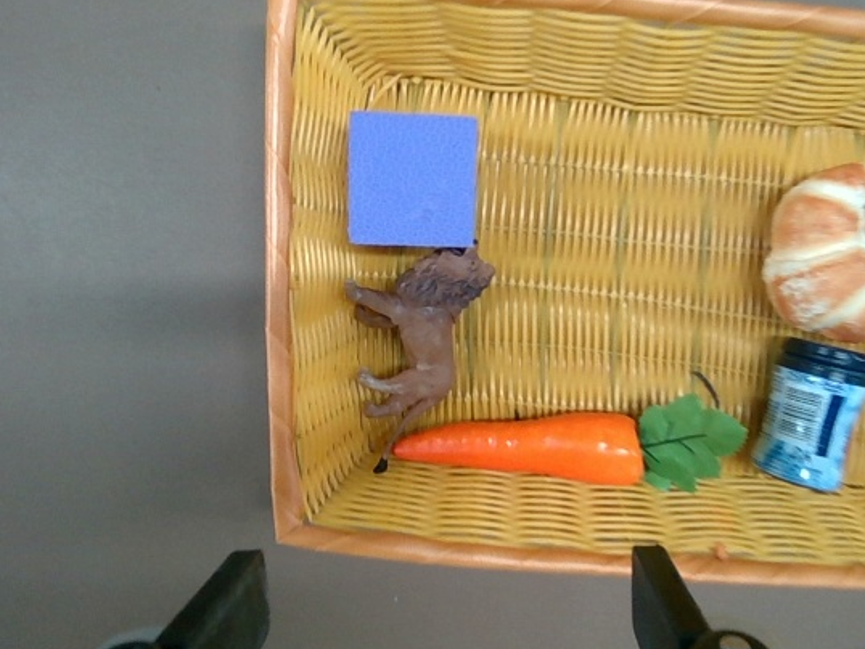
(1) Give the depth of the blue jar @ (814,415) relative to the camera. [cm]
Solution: Roughly 33.5 cm from the viewpoint.
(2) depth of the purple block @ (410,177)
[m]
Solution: 0.292 m.
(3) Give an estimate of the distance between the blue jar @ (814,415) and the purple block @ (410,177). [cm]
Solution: The distance is about 24.7 cm.
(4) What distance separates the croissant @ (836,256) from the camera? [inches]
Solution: 12.7 in, roughly.
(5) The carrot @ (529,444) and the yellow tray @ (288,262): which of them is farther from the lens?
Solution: The carrot.
